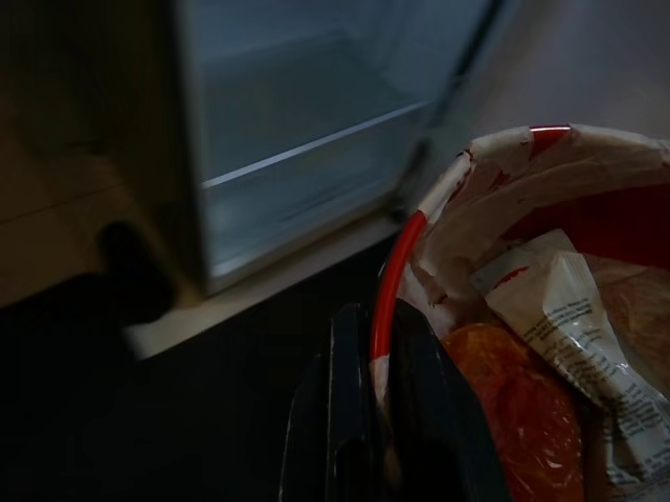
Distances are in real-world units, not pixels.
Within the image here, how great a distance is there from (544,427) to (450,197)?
0.233 ft

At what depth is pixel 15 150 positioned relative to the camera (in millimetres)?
890

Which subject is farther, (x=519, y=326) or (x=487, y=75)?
(x=487, y=75)

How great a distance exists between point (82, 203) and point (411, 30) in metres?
0.715

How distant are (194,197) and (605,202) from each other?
47.1 cm

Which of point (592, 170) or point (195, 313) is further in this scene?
point (195, 313)

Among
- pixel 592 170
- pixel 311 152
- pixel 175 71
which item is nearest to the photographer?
pixel 592 170

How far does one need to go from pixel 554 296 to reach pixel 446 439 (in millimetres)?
81

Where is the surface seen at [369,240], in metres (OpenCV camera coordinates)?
(0.077, -0.014, 0.916)

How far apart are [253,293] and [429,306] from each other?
2.280 feet

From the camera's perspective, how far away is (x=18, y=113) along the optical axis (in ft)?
2.710

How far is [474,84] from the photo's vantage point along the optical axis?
0.656 metres

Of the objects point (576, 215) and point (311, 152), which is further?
point (311, 152)

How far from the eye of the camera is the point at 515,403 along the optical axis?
11.7cm

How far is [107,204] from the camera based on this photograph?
858 mm

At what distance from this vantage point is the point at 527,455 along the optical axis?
4.42 inches

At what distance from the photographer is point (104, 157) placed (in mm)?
911

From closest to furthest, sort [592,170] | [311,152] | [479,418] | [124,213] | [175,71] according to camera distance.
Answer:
[479,418] → [592,170] → [175,71] → [311,152] → [124,213]

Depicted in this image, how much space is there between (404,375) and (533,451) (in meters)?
0.068

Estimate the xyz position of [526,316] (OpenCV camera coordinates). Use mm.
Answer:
(58, 21, 126)

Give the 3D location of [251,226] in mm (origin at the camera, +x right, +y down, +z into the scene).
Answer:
(-141, -34, 725)

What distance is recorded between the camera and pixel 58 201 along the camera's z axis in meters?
0.848

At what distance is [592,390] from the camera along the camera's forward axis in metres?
0.118
